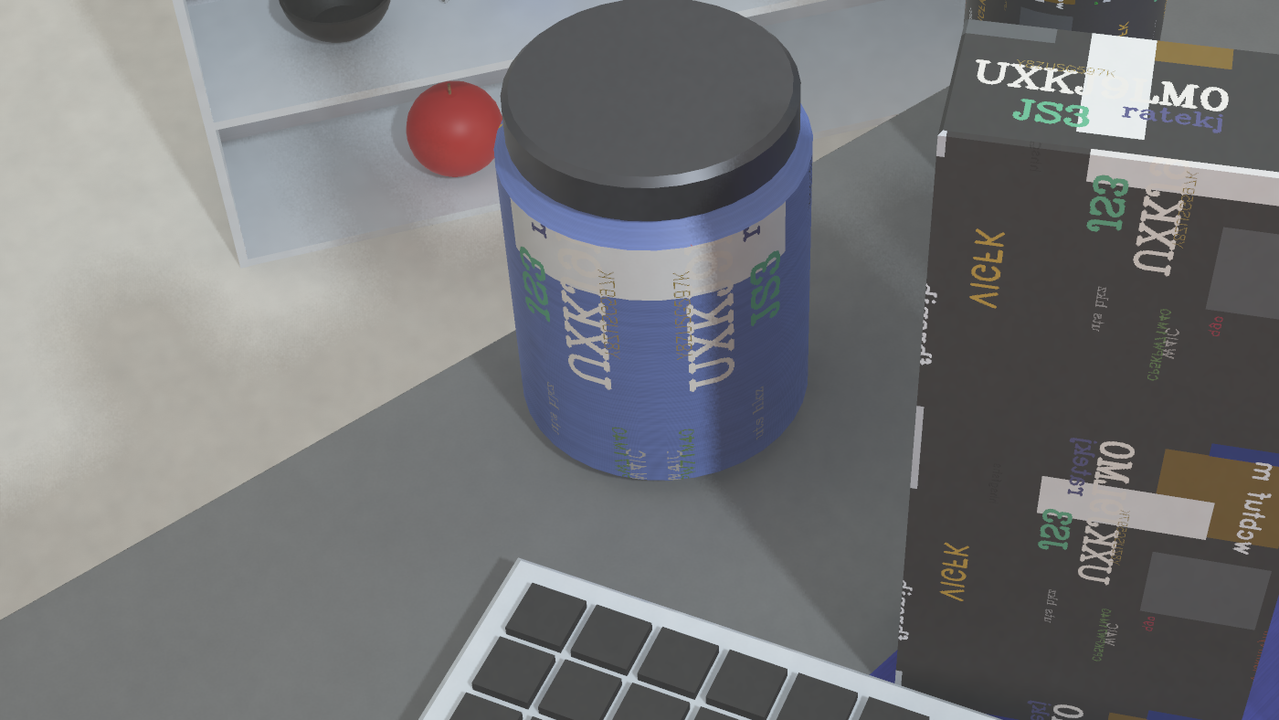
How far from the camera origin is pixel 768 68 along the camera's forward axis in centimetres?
53.3

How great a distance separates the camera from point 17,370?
5.352 ft

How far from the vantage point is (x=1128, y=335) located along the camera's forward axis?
42.0 centimetres

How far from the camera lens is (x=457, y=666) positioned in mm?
528

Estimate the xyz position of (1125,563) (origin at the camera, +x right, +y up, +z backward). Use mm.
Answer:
(112, -47, -471)

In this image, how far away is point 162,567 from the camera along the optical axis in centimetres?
57.4

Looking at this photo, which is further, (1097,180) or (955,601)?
(955,601)

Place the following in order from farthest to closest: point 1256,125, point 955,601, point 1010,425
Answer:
point 955,601 > point 1010,425 > point 1256,125

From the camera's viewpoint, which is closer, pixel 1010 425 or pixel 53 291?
pixel 1010 425

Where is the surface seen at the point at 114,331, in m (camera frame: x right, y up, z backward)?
(-0.428, 0.023, -1.658)

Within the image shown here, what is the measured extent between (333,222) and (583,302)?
4.003 feet

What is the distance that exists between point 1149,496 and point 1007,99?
10.5cm

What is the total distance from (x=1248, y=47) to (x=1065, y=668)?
0.301 m

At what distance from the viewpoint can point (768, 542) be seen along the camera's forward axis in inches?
22.46

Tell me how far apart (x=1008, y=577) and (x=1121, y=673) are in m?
0.043

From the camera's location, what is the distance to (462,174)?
1.736 m

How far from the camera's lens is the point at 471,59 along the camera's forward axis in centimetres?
163.5
